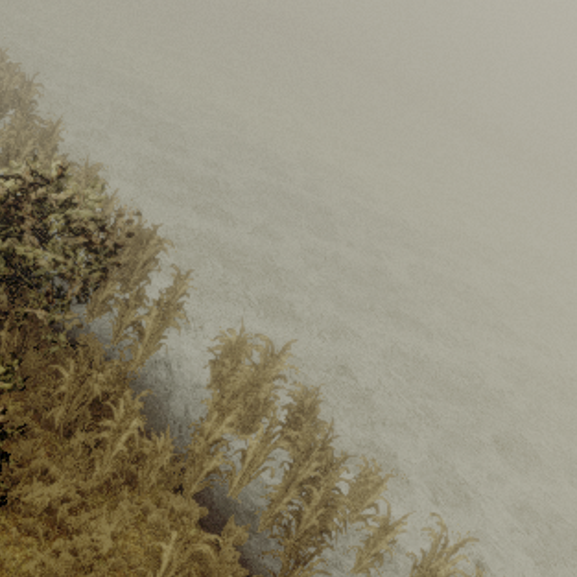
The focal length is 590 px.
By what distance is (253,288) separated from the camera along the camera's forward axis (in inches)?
661

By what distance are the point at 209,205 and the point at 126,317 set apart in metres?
9.20

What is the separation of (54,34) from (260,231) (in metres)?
19.2

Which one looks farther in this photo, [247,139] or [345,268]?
[247,139]

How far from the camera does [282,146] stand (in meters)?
30.4

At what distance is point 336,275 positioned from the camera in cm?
1994

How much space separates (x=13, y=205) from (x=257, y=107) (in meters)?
28.7

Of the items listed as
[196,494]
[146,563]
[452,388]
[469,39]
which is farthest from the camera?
[469,39]

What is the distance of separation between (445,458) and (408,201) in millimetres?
19732

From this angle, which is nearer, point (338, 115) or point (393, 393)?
point (393, 393)

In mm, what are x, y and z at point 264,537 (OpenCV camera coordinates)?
(-438, 4007, 10104)

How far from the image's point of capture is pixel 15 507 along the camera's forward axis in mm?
8219

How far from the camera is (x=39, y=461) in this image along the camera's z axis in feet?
28.7

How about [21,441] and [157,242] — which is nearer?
[21,441]

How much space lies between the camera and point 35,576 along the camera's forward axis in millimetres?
7430

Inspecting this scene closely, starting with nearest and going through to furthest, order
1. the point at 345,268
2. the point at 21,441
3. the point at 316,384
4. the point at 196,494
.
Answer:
the point at 21,441 < the point at 196,494 < the point at 316,384 < the point at 345,268

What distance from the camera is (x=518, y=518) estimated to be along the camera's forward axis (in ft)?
45.3

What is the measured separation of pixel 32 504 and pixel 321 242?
1488cm

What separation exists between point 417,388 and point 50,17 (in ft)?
98.7
